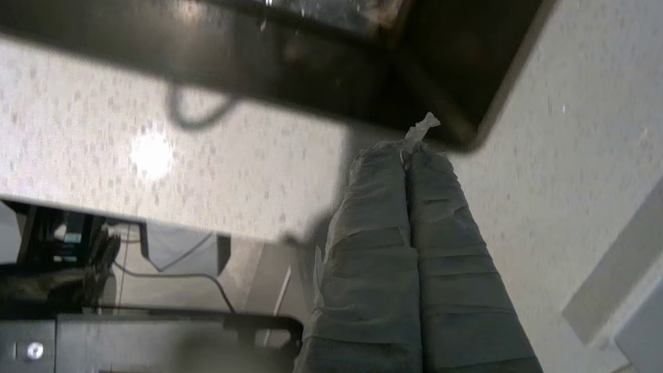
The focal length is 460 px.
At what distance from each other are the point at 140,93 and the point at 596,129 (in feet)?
0.99

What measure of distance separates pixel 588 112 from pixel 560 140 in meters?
0.03

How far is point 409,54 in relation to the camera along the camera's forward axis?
432mm

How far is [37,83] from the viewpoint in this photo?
255 millimetres

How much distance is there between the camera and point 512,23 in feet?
0.96

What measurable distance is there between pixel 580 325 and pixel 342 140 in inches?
10.73

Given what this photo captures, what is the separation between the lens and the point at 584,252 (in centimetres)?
36.7

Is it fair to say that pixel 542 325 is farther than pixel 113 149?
Yes

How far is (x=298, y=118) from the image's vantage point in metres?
0.29

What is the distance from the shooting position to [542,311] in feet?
1.30

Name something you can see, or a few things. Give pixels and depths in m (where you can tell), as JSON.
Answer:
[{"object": "sink", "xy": [447, 24]}, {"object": "speckled counter", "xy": [78, 136], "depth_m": 0.273}]

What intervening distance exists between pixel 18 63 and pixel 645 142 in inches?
15.92

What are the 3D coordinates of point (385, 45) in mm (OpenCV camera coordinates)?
(55, -142, 459)

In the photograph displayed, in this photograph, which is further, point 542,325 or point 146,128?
point 542,325

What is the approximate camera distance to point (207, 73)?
28.7 centimetres

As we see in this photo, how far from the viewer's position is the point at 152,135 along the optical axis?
27.9 centimetres

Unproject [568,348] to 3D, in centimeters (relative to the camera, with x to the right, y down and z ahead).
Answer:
(22.4, 15.4, 41.8)
